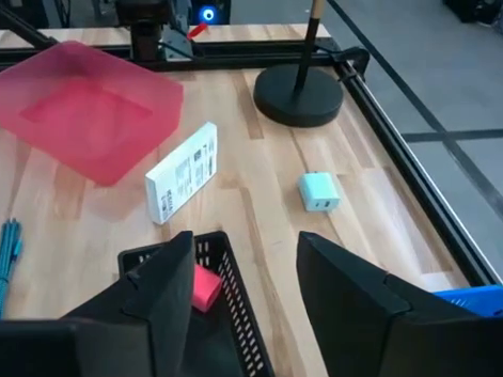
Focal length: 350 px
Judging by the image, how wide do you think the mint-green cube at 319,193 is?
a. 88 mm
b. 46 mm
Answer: b
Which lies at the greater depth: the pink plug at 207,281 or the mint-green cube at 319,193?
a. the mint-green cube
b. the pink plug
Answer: a
